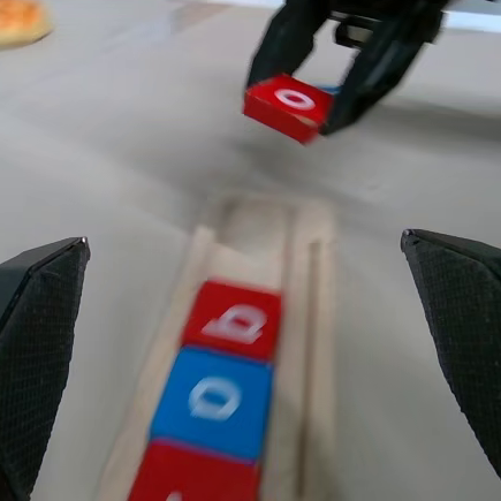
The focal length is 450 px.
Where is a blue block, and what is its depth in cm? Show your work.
Pixel: (215, 397)
Opposite edges: (164, 391), (267, 415)
Span in pixels = √((267 − 164)² + (415 − 391)²) = 106 px
Physical span ≈ 3.1 cm
Depth = focal length × physical span / span in pixels = 450 × 3.1 / 106 = 13.2 cm
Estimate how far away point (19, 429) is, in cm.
6.6
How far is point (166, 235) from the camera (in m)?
0.21
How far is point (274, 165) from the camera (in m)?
0.26
